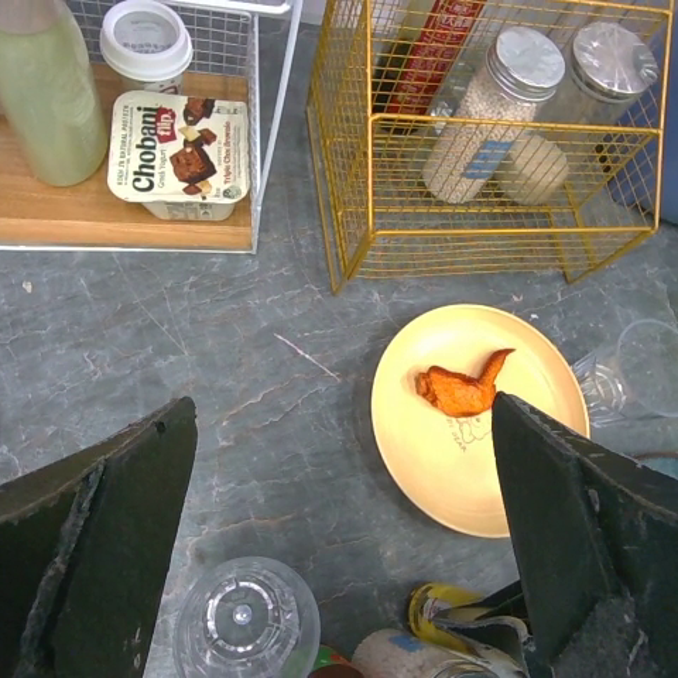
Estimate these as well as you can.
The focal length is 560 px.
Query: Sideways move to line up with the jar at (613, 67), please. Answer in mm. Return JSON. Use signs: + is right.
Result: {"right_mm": 199}
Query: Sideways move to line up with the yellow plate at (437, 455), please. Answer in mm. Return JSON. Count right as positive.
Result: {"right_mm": 76}
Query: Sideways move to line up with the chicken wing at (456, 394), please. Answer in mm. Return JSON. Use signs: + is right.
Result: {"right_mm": 93}
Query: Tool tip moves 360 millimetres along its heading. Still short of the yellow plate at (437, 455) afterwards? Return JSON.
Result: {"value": false}
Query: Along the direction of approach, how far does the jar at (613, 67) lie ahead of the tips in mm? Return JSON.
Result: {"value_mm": 333}
